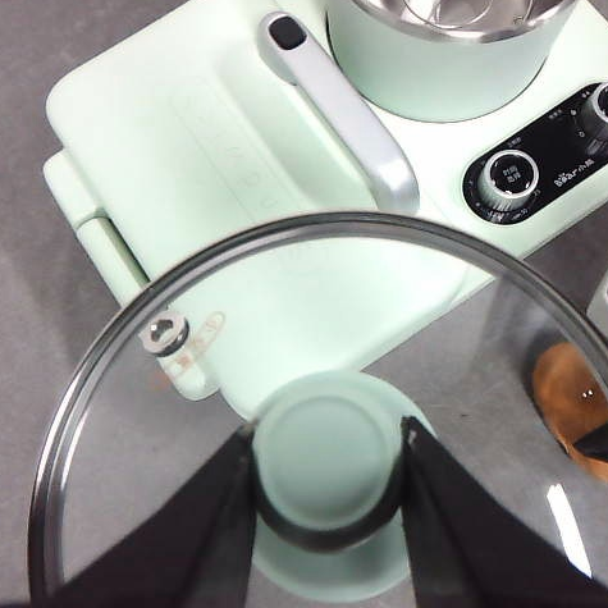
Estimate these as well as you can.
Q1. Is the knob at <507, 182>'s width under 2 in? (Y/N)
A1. Y

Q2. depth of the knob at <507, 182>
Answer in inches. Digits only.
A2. 13.9

